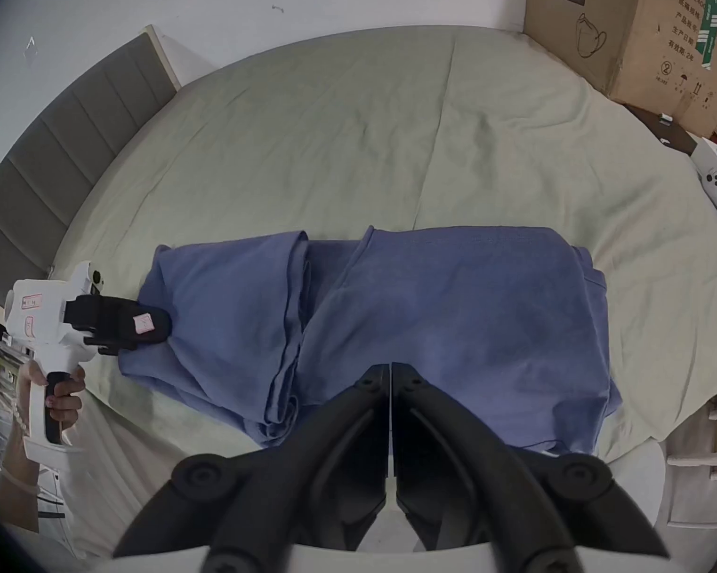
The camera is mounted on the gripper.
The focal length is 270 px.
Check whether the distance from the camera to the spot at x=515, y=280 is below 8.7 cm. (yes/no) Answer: no
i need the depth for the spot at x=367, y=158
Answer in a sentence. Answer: The depth is 29.3 cm.
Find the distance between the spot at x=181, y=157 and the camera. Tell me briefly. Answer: Approximately 41.1 cm.
